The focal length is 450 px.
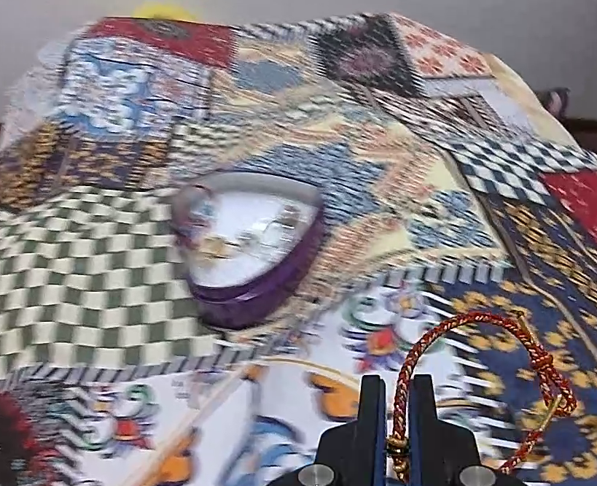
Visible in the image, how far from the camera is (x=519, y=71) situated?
1.609 m

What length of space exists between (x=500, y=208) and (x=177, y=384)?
0.761 ft

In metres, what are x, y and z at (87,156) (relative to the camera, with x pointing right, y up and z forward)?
(-0.231, 0.093, 0.438)

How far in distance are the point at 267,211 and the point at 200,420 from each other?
129 millimetres

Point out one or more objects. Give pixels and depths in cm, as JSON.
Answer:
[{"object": "patchwork-patterned bedspread", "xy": [108, 274], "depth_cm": 27.8}]

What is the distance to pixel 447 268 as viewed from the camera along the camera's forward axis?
8.92 inches

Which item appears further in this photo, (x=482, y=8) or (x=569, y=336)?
(x=482, y=8)

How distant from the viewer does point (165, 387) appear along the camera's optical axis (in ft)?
0.721

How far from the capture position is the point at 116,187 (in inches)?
14.75

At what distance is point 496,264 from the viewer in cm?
23.4

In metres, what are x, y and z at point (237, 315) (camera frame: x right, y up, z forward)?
(-0.034, -0.039, 0.244)

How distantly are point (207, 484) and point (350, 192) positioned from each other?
21.5cm

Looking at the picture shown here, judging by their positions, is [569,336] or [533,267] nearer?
[569,336]

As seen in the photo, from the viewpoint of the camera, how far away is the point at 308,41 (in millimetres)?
744

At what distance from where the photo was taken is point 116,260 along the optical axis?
28.5 cm

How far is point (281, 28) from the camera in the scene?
765 mm

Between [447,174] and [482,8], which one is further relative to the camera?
[482,8]

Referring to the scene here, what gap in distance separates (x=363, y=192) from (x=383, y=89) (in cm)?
37.9
